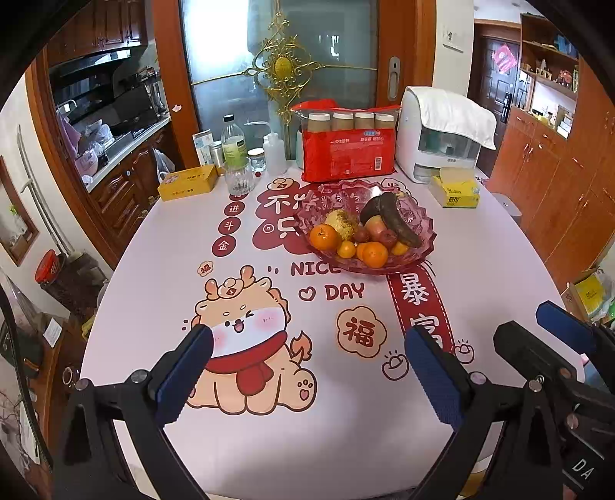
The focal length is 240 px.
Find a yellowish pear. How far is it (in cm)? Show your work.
Position in the image: (342, 222)
Opposite edges: (329, 212), (353, 234)
Apparent size = sqrt((353 - 329)^2 + (234 - 212)^2) = 33 px
Actual size: about 6.2 cm
Depth = focal length * actual size / apparent size = 240 * 6.2 / 33 = 45.1 cm
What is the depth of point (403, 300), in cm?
38.7
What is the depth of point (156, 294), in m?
0.408
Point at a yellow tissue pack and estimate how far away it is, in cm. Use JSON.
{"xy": [456, 190], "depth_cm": 53.2}
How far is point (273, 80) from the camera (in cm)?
56.5
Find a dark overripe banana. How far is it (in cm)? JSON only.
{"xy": [392, 219], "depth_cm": 39.4}
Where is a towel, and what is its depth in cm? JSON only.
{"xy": [453, 112], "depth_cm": 44.9}
